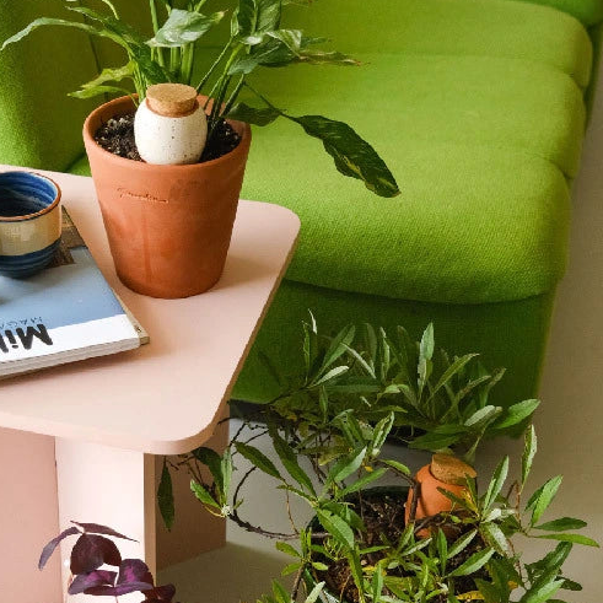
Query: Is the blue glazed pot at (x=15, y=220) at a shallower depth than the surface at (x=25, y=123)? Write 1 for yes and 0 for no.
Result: 1
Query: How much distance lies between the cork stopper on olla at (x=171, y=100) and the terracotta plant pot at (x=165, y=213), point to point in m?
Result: 0.10 m
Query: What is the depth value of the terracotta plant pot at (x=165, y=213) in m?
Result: 1.27 m
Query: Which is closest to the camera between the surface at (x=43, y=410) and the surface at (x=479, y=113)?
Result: the surface at (x=43, y=410)
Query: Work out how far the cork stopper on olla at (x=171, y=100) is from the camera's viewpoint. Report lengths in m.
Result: 1.22 m
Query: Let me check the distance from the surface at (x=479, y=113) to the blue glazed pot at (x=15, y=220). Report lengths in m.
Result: 0.79 m
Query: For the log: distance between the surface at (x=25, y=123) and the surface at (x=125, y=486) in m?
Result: 0.48 m
